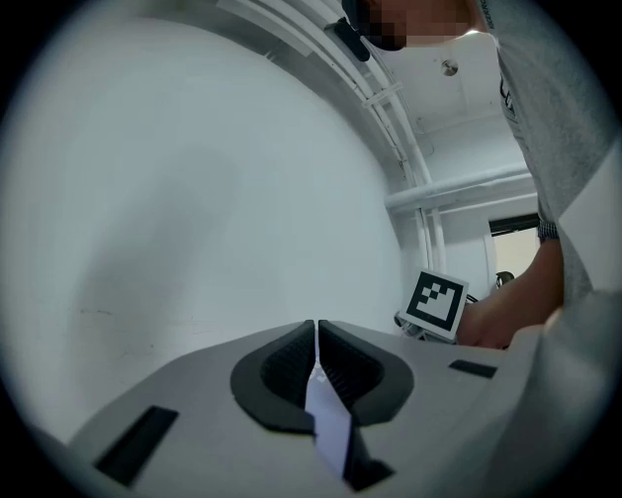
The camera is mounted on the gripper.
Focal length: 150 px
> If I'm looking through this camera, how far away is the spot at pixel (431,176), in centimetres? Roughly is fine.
132 centimetres
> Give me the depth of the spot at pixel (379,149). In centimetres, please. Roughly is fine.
163 centimetres
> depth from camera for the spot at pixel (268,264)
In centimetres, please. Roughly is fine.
46 centimetres
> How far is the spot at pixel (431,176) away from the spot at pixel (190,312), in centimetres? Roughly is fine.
218 centimetres
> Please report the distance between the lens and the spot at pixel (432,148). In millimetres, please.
1299 millimetres
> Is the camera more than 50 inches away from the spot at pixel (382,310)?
no
